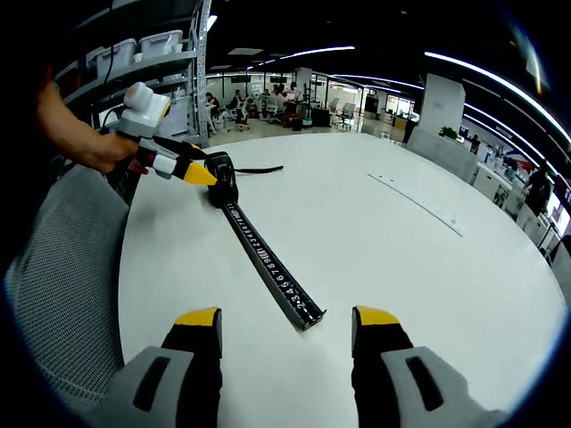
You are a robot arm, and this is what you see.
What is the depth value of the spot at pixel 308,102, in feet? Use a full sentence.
The image puts the spot at pixel 308,102 at a depth of 14.4 ft.
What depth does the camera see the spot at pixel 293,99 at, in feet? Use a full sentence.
The distance from the camera to the spot at pixel 293,99 comes out to 15.0 ft.
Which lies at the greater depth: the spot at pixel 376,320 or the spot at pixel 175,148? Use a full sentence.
Comparing the spot at pixel 376,320 with the spot at pixel 175,148, the object at greater depth is the spot at pixel 175,148.
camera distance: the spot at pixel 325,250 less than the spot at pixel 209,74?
Yes.
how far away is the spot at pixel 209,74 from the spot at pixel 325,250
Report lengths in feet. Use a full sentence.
The vector from the spot at pixel 325,250 to the spot at pixel 209,74 has a length of 22.8 ft.
